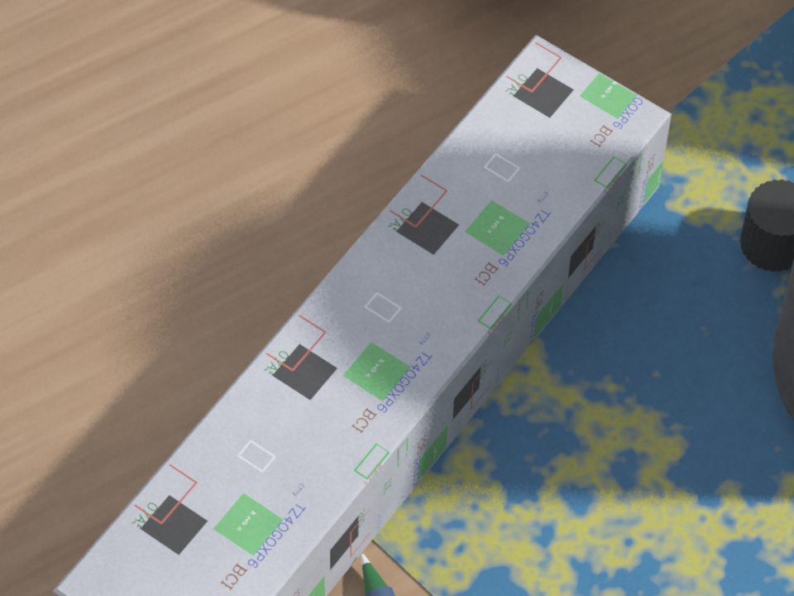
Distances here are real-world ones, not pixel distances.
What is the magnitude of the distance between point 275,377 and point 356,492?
3.7cm

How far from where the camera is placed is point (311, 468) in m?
0.691

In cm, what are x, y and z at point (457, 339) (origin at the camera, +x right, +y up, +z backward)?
(1.5, -1.0, -71.0)

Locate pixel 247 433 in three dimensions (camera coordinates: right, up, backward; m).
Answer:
(-0.036, -0.033, -0.696)

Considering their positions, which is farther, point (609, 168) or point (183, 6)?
point (183, 6)

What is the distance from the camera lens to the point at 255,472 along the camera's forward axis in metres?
0.691

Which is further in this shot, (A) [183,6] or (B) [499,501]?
(A) [183,6]

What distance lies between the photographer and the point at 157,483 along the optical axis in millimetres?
689

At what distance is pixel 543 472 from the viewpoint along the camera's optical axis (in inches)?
28.83

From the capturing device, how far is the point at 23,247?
30.13 inches

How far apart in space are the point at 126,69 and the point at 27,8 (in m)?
0.035

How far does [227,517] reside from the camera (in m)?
0.684

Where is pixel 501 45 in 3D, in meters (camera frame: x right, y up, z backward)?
(0.029, 0.070, -0.802)

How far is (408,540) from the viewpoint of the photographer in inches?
28.42

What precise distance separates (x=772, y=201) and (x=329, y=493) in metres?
0.151

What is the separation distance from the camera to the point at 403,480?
0.716 metres

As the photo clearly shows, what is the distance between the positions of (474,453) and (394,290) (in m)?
0.049

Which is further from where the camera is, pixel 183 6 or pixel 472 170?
pixel 183 6

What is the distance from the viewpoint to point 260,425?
2.288ft

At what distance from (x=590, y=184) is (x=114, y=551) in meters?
0.156

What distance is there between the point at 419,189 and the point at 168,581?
12.5cm
